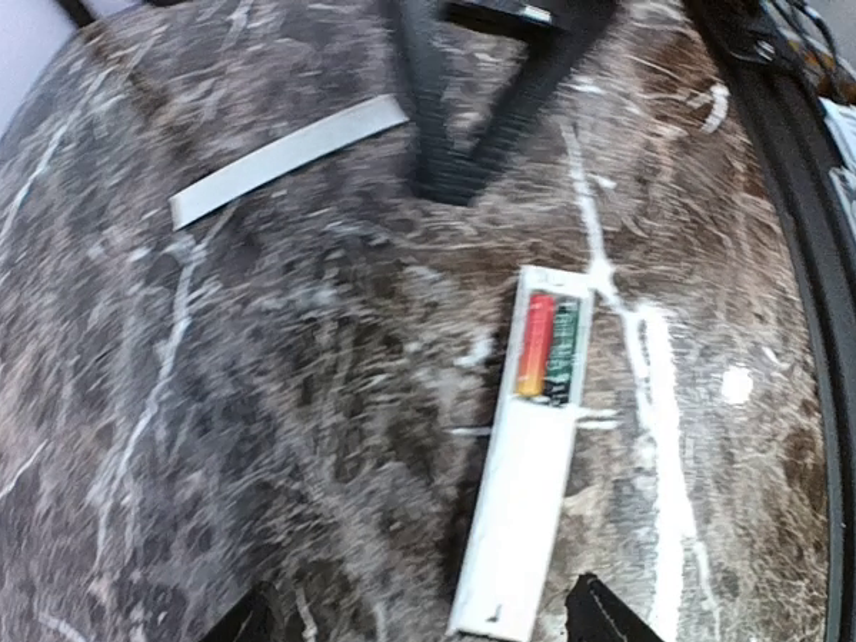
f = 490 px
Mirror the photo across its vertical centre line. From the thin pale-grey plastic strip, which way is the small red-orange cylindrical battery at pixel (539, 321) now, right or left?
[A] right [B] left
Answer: [B] left
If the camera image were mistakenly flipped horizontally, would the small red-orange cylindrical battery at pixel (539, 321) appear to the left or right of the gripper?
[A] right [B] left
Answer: [B] left
